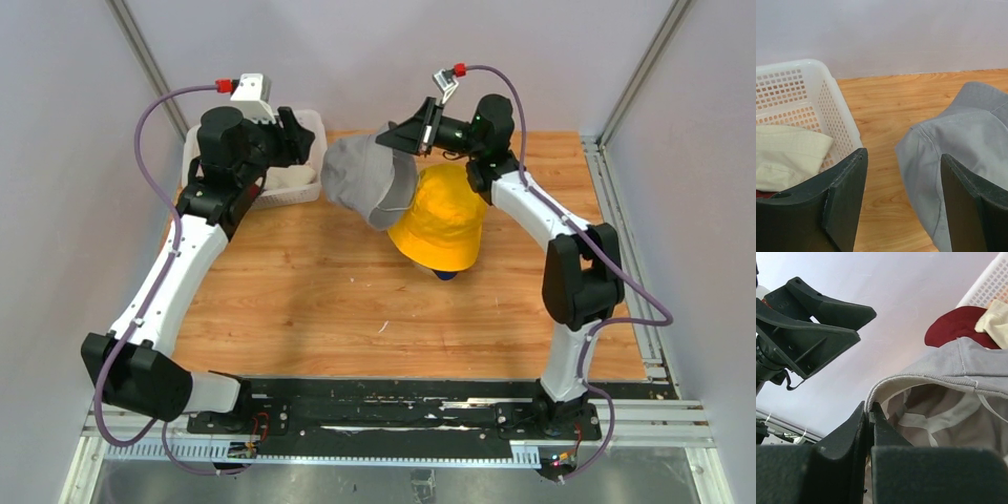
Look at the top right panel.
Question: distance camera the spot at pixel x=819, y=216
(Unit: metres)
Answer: 0.070 m or so.

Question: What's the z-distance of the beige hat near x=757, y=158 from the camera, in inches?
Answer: Maybe 15.5 in.

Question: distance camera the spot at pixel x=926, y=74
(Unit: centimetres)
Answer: Approximately 66.2 cm.

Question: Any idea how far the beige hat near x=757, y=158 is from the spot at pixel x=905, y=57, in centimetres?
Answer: approx 40.1 cm

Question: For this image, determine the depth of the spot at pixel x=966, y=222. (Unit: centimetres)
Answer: Estimated at 8.1 cm.

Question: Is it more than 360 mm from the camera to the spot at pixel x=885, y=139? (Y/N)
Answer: Y

